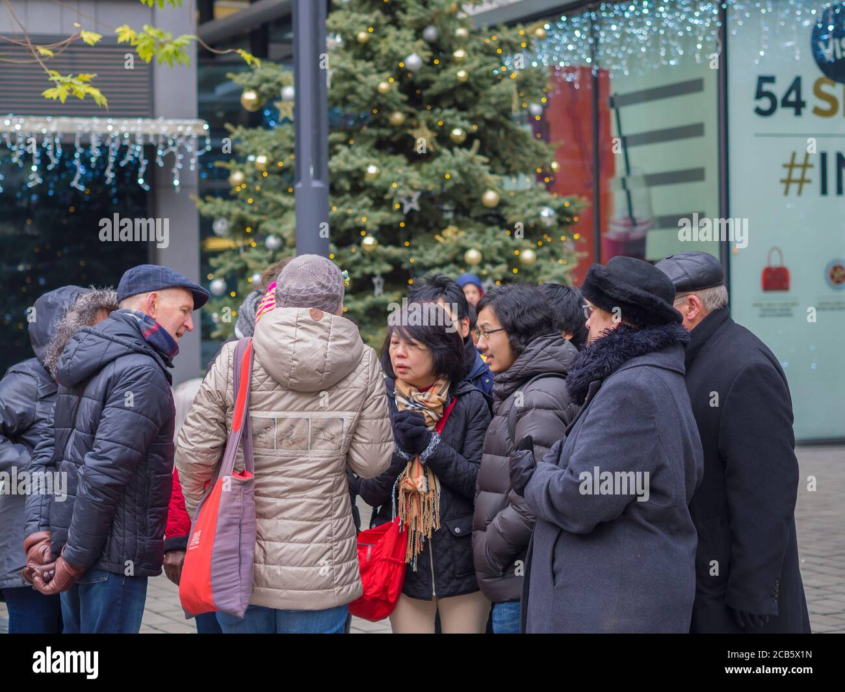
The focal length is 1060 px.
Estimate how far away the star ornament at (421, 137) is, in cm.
994.5
